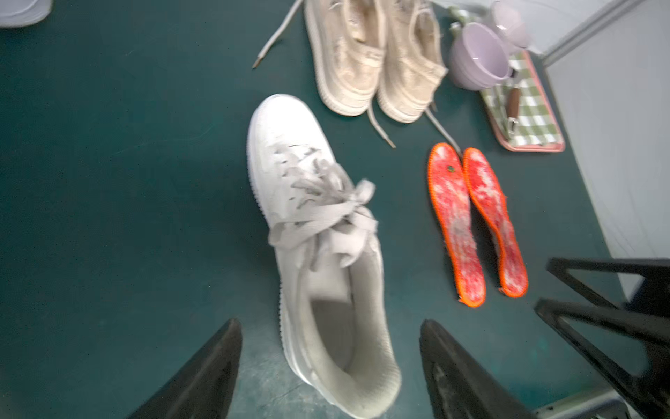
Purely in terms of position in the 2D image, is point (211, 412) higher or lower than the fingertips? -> Lower.
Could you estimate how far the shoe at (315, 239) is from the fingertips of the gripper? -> 74 mm.
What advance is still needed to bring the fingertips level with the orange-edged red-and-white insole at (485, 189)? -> 296 mm.
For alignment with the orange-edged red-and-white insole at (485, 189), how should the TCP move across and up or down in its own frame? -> Right 255 mm, then down 67 mm.
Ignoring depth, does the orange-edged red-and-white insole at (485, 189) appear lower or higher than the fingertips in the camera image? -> Higher.
